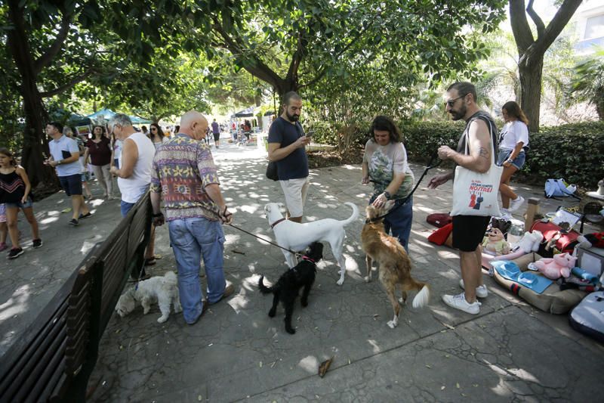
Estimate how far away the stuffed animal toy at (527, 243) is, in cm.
356.2
